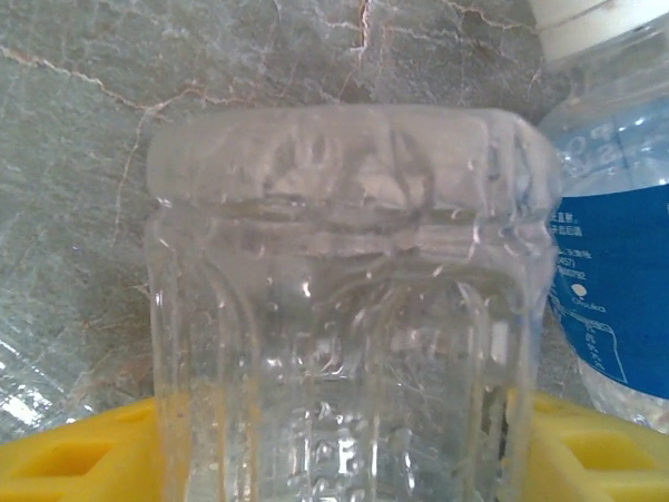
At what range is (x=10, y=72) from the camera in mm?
84

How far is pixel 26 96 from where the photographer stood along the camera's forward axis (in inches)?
3.36

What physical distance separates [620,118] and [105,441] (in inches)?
4.00

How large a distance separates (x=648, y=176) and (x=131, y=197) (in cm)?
9.6

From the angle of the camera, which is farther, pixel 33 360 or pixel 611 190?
pixel 33 360

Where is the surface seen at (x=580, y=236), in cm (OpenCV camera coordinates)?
(4.5, -0.3, 8.0)

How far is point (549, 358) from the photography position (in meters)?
0.130

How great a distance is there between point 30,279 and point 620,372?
4.91 inches

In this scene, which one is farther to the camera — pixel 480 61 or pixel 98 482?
pixel 480 61

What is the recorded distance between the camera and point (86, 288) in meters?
0.094

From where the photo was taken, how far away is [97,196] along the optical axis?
3.60 inches

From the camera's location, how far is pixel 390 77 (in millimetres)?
103

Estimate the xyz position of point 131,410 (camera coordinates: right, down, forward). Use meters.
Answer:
(-0.037, 0.029, 0.080)

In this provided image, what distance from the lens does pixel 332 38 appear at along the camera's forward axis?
0.098 meters

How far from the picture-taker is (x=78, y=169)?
0.295 feet

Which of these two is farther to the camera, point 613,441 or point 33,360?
point 33,360

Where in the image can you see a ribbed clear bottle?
(342, 314)

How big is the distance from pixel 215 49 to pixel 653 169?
0.279 feet
